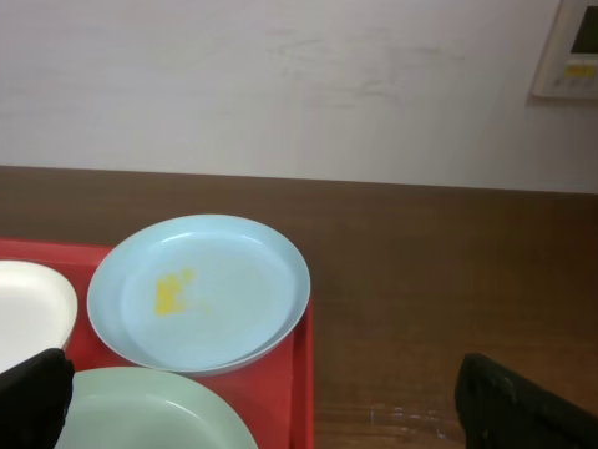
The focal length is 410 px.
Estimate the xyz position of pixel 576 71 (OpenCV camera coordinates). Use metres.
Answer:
(0.357, -0.198, 0.554)

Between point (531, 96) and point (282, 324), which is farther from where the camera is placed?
point (531, 96)

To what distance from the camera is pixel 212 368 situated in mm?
279

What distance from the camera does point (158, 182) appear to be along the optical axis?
1.884 feet

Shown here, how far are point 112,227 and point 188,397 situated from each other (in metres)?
0.274

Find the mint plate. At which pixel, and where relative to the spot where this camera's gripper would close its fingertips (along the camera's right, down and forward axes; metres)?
[160,412], offset (-0.080, 0.086, 0.157)

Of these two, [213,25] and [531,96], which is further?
[531,96]

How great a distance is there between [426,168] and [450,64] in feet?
0.479

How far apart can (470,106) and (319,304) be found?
14.94 inches

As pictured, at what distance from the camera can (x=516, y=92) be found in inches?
22.51

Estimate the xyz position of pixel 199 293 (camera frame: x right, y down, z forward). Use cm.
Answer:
(-8.8, 6.1, 35.3)

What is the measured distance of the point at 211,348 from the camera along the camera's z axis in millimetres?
307

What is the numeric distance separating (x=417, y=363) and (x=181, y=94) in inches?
17.78

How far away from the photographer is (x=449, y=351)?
0.338m

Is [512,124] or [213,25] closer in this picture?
[213,25]

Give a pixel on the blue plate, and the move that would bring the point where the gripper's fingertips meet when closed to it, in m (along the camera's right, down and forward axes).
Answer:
(198, 291), offset (-0.081, 0.025, 0.260)

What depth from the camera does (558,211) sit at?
1.927ft

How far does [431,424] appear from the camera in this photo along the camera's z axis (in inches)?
10.96

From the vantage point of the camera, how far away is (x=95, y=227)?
1.494 feet
